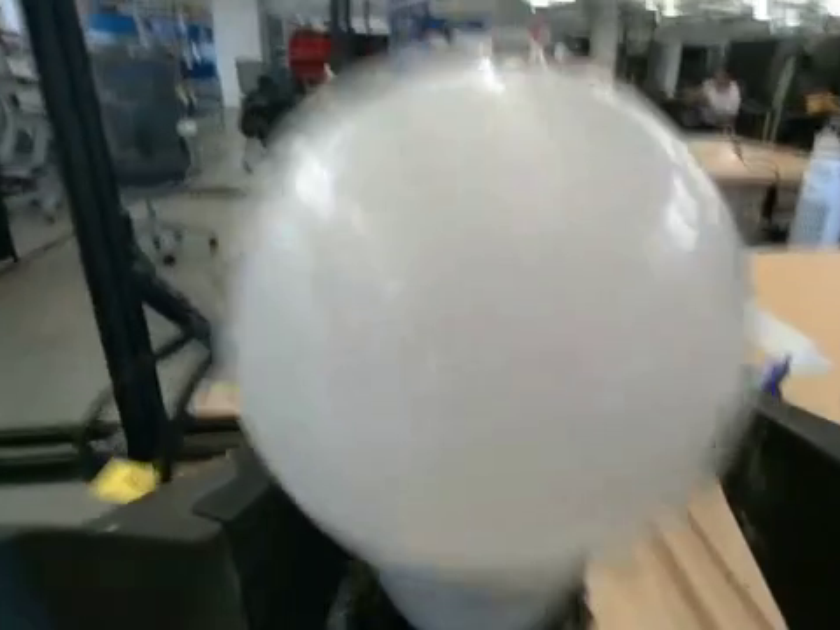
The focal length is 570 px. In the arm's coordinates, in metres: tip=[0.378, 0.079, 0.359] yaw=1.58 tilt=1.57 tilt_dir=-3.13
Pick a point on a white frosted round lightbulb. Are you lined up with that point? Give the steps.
White frosted round lightbulb: at (513, 350)
Going straight down, the gripper lands: below the image
Offset right in the image ≈ -0.008 m
Offset up in the image ≈ -0.038 m, ignoring height (the point only appears above the landing spot because of the viewpoint)
Image right, in the arm's axes = (cos(yaw), sin(yaw)) = (cos(1.58), sin(1.58)) = (-0.009, 1.000)
Image up, in the arm's axes = (-sin(yaw), cos(yaw)) = (-1.000, -0.009)
Move = offset right · image right + offset up · image up = -0.008 · (-0.009, 1.000) + (-0.038) · (-1.000, -0.009) = (0.038, -0.008) m
Goal = tip + move = (0.378, 0.079) + (0.038, -0.008) = (0.416, 0.071) m
Distance to move = √(0.038² + (-0.008)²) = 0.039 m
Lined up (within 0.02 m)? 0.039 ≥ 0.02, so no
